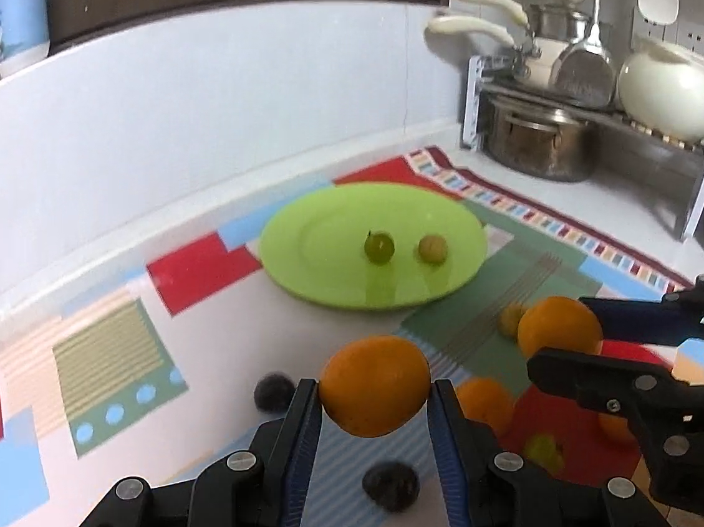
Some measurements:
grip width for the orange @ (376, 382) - 0.034 metres
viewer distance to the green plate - 0.371 metres
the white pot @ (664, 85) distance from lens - 0.323 metres
